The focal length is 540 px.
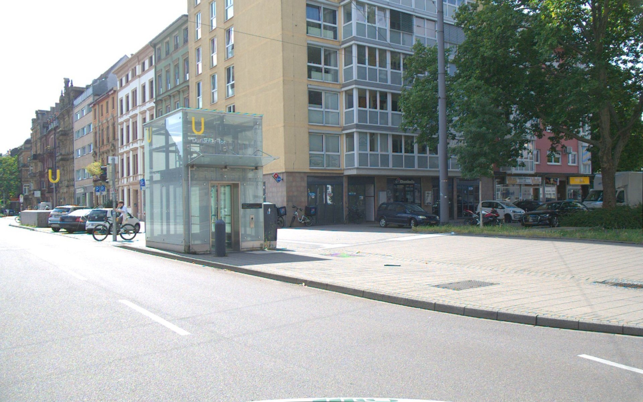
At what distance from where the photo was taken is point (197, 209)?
54.7 feet

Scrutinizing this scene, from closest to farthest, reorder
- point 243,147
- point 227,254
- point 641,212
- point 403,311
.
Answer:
point 403,311, point 227,254, point 243,147, point 641,212

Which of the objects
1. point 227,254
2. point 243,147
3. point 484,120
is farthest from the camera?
point 484,120

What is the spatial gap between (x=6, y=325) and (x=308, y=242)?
14.2 meters

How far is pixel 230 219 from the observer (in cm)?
1797

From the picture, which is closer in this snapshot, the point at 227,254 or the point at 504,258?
the point at 504,258

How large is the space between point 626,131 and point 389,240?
17306mm

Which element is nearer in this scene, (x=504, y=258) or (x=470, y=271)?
(x=470, y=271)

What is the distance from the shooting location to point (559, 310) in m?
7.79

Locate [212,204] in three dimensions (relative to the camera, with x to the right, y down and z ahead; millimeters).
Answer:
(-3583, 190, 16881)

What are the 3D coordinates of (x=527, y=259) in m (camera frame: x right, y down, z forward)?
(5.16, 1.52, 13.92)

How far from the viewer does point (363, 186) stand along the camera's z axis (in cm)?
3724

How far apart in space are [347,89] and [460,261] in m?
23.1

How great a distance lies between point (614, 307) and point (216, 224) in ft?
34.4

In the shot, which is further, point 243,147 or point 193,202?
point 243,147

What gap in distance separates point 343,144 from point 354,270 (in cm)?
2408

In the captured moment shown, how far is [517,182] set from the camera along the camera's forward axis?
46350 mm

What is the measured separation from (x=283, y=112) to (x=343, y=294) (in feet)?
81.6

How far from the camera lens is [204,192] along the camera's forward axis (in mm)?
16937

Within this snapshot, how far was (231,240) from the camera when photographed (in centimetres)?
1794

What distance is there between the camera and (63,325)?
7353 millimetres

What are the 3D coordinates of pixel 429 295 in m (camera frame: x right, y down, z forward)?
(1.70, 1.55, 8.95)

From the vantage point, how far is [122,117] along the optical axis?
63.6 meters
